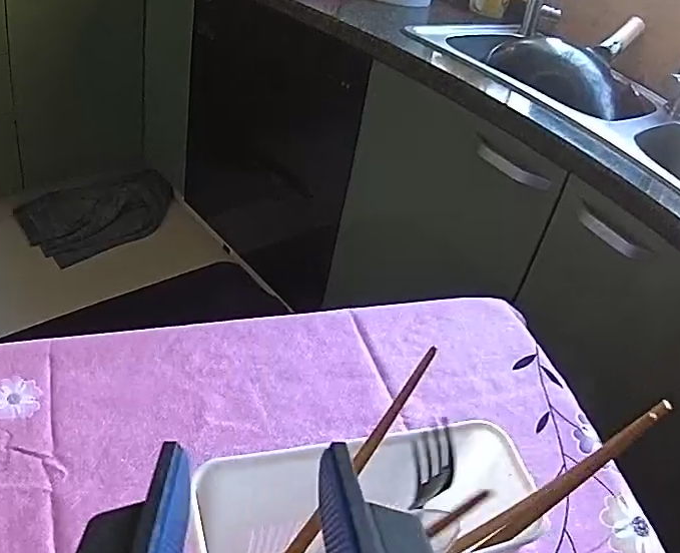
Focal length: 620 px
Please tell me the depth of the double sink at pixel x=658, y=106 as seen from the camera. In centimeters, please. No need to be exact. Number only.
103
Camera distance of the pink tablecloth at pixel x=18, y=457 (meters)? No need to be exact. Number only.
0.37
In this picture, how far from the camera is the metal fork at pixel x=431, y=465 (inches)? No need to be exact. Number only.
11
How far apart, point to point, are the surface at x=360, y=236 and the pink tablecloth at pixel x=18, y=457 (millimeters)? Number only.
896
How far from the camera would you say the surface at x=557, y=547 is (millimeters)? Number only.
404
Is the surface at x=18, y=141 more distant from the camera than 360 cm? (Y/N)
N
